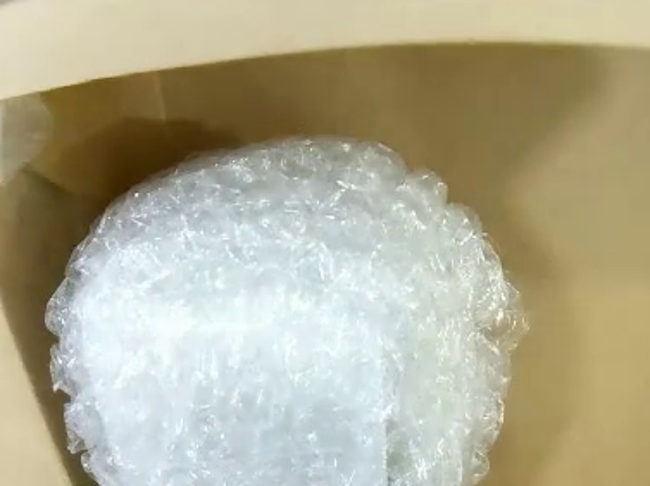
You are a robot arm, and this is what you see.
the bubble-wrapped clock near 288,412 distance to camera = 9.3 cm
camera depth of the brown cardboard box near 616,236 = 17.3 cm
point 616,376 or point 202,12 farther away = Point 616,376
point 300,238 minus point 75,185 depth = -2.8 cm
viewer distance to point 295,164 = 10.8 cm
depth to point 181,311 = 9.2 cm
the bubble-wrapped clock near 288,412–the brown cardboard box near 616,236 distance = 12.5 cm
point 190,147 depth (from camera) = 16.9 cm
